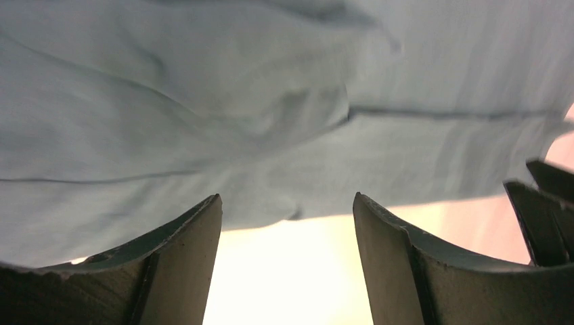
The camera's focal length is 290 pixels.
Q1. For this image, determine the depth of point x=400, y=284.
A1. It's about 8.6 cm away.

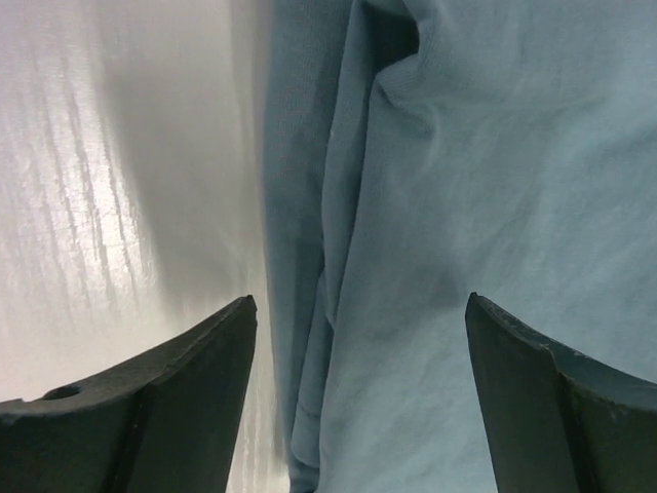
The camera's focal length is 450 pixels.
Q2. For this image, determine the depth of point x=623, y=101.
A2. It's about 14.5 cm away.

